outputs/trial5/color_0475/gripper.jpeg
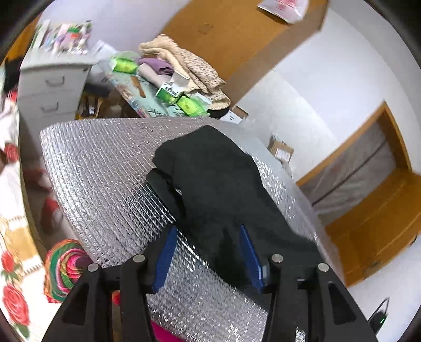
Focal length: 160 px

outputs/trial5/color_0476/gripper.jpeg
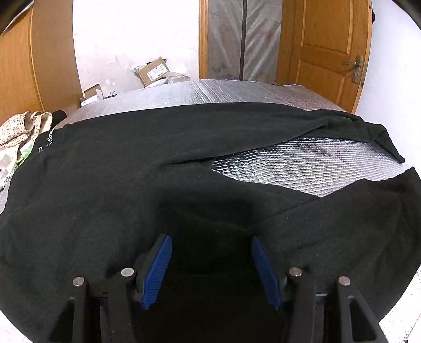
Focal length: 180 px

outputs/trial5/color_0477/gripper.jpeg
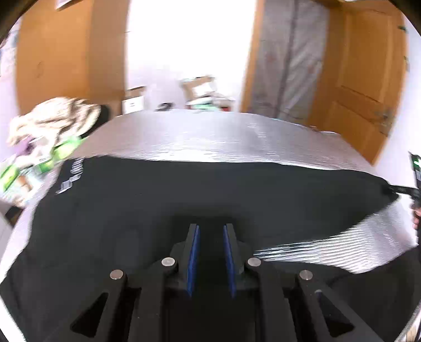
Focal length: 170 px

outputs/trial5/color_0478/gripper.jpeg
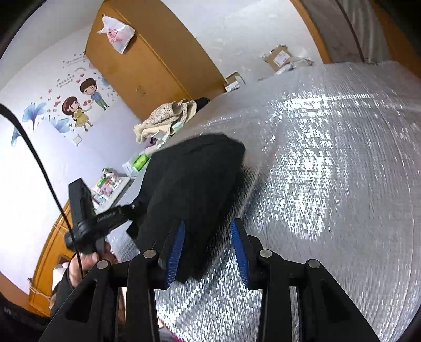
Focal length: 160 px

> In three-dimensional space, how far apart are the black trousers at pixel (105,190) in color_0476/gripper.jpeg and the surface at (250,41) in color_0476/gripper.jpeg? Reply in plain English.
Measured point to point, the black trousers at pixel (105,190) in color_0476/gripper.jpeg and the surface at (250,41) in color_0476/gripper.jpeg are 1809 mm apart.
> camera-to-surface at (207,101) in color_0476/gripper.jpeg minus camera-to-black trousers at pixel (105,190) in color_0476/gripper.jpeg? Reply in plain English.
Seen from the camera, the surface at (207,101) in color_0476/gripper.jpeg lies further off than the black trousers at pixel (105,190) in color_0476/gripper.jpeg by about 213 mm.
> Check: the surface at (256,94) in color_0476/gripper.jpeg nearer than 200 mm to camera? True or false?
false
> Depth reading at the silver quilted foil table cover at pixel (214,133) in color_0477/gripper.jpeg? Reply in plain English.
From where the picture was taken, the silver quilted foil table cover at pixel (214,133) in color_0477/gripper.jpeg is about 410 mm away.
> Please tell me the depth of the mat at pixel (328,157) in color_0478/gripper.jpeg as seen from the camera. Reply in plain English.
In camera coordinates, the mat at pixel (328,157) in color_0478/gripper.jpeg has a depth of 159 mm.
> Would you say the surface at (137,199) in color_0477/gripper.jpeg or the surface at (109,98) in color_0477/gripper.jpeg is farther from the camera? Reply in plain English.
Of the pair the surface at (137,199) in color_0477/gripper.jpeg and the surface at (109,98) in color_0477/gripper.jpeg, the one farther out is the surface at (109,98) in color_0477/gripper.jpeg.
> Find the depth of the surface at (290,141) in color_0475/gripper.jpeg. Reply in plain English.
The distance from the camera to the surface at (290,141) in color_0475/gripper.jpeg is 1326 mm.
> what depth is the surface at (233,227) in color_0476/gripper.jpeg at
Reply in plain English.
In camera coordinates, the surface at (233,227) in color_0476/gripper.jpeg has a depth of 124 mm.
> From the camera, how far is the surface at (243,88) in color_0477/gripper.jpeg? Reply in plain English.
The surface at (243,88) in color_0477/gripper.jpeg is at a depth of 1247 mm.
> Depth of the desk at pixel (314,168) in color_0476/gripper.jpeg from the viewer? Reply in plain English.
The camera is separated from the desk at pixel (314,168) in color_0476/gripper.jpeg by 195 mm.
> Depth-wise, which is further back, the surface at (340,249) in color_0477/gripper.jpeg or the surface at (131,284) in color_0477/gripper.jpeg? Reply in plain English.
Measured from the camera, the farther of the surface at (340,249) in color_0477/gripper.jpeg and the surface at (131,284) in color_0477/gripper.jpeg is the surface at (340,249) in color_0477/gripper.jpeg.
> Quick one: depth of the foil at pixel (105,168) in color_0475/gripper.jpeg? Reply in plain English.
From the lens, the foil at pixel (105,168) in color_0475/gripper.jpeg is about 123 mm away.
